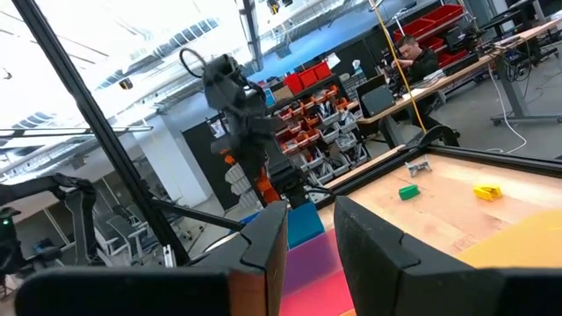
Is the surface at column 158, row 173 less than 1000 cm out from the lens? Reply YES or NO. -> YES
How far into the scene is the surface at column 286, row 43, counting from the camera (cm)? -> 456.8 cm
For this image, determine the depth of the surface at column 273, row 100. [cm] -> 231.5 cm
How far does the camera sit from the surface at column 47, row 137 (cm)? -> 371.7 cm
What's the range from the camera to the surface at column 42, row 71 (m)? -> 3.185 m
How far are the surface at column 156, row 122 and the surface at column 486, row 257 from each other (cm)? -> 517.4 cm
